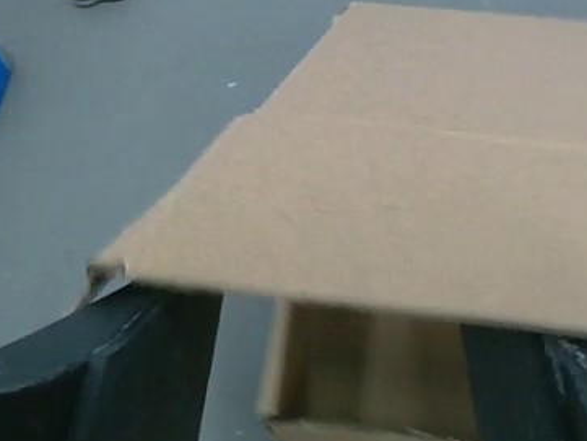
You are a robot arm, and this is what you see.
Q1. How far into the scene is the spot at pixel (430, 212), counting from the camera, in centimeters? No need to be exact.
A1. Maybe 11 centimeters.

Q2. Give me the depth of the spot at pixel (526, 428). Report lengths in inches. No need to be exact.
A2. Roughly 4 inches.

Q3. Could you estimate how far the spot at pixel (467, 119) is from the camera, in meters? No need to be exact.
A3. I'd say 0.15 meters.

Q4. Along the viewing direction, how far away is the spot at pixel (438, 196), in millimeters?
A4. Looks like 118 millimeters.

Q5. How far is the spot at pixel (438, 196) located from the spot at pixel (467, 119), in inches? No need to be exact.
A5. That's roughly 2 inches.

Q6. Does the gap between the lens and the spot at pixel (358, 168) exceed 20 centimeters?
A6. No

